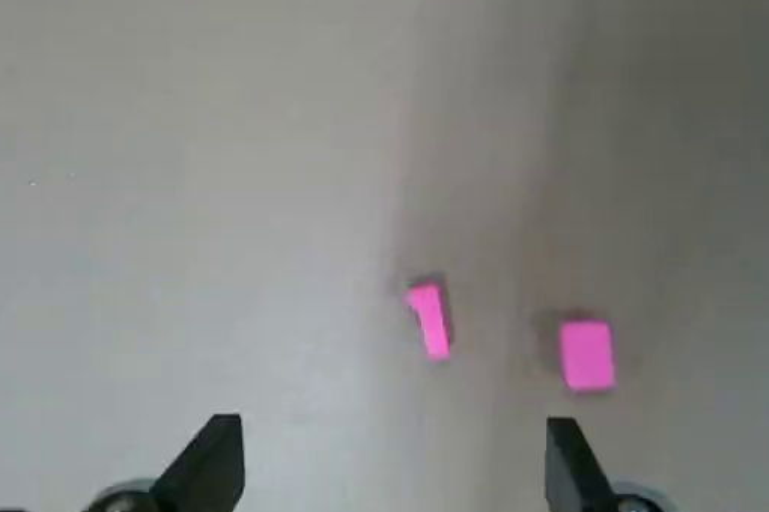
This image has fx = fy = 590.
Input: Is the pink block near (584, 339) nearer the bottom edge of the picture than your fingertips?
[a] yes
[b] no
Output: b
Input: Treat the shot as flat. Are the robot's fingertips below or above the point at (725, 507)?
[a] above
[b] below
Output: a
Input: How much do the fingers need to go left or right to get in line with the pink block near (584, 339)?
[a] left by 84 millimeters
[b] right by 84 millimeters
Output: b
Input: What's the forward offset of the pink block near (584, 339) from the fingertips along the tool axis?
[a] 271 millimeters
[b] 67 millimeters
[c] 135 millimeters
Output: c
